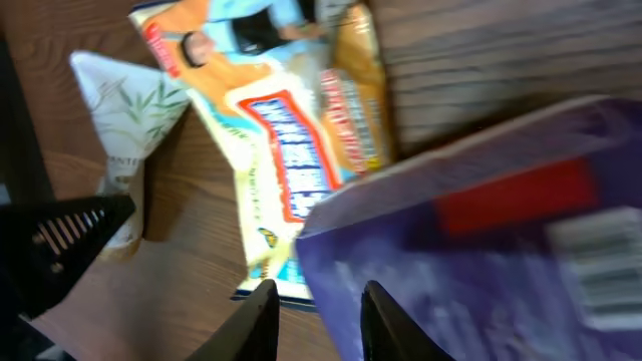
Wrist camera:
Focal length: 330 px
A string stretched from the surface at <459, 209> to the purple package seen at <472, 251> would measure 0.014 m.
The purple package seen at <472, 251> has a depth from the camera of 0.098 m.
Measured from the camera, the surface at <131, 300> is 0.406 m away.
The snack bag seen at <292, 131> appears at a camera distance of 0.169 m.
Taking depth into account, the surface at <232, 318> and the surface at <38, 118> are 0.457 m apart.
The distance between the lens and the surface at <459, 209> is 0.097 m.
